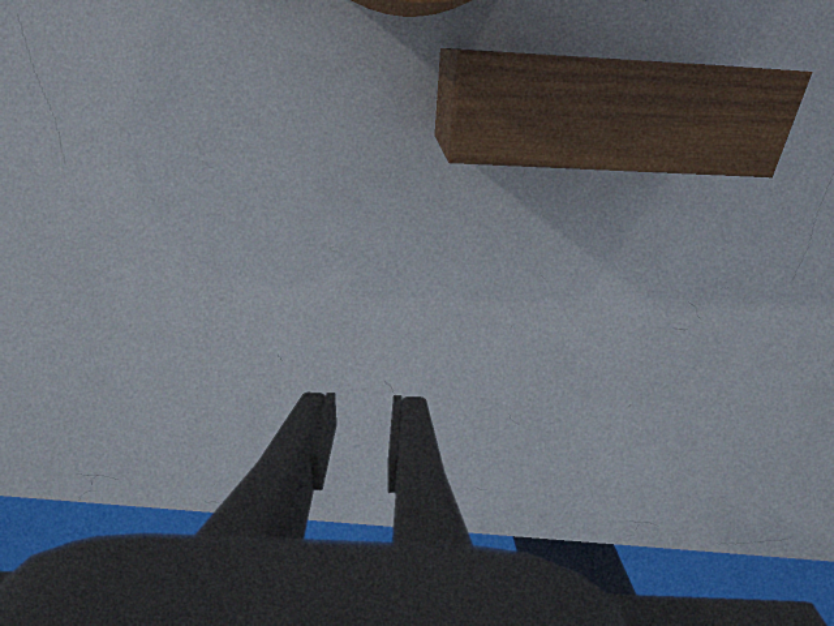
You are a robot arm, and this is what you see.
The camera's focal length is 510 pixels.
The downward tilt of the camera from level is 62 deg.
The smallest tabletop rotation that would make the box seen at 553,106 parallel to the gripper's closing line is 1 deg.
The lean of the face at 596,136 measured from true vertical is 90 deg.
